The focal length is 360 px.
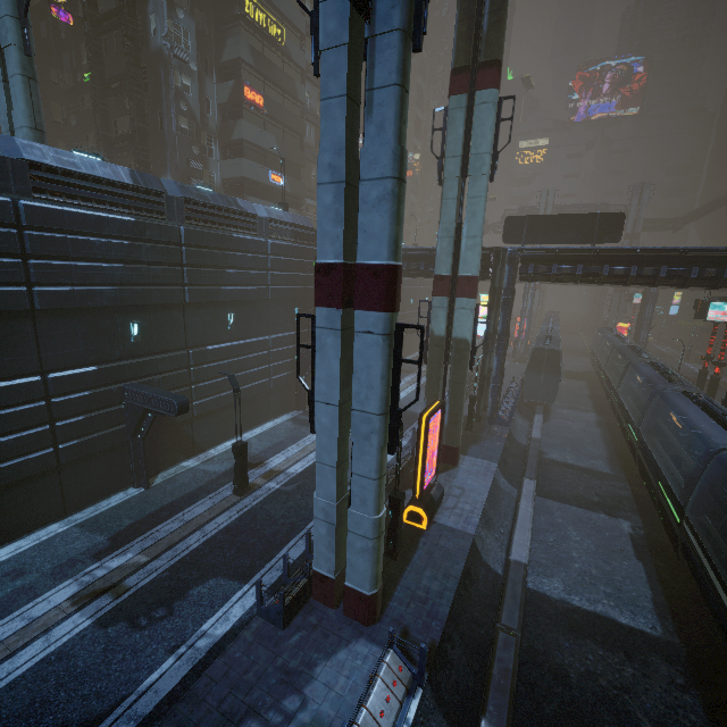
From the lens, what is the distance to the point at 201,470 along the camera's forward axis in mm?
18516

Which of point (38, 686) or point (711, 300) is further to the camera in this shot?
point (711, 300)

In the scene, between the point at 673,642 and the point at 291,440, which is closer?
the point at 673,642

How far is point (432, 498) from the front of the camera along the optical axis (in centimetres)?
1551

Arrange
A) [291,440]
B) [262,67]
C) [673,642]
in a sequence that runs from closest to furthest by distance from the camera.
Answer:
[673,642]
[291,440]
[262,67]

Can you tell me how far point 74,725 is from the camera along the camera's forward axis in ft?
26.4

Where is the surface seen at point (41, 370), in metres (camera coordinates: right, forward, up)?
(-11.99, 13.53, -0.27)

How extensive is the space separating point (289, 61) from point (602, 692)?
48034 millimetres

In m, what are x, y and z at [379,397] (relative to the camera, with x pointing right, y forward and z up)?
(0.40, 8.94, -0.82)

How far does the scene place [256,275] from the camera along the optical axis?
861 inches

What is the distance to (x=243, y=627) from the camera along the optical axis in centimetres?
1042

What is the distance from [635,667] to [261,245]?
79.6 feet

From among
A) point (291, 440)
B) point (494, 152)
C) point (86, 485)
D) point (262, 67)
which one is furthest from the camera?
point (262, 67)

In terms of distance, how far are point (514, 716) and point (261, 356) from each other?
19.8m

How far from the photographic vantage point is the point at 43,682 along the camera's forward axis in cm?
885

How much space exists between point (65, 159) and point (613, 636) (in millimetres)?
25387

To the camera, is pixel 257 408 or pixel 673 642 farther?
pixel 257 408

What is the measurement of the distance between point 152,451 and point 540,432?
2444 cm

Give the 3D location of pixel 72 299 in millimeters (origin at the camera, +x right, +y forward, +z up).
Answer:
(-10990, 13711, 2421)

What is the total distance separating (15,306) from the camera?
12289mm

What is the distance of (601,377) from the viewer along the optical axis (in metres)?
37.2

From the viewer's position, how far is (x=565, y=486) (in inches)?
806

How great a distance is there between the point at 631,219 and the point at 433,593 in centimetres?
7339
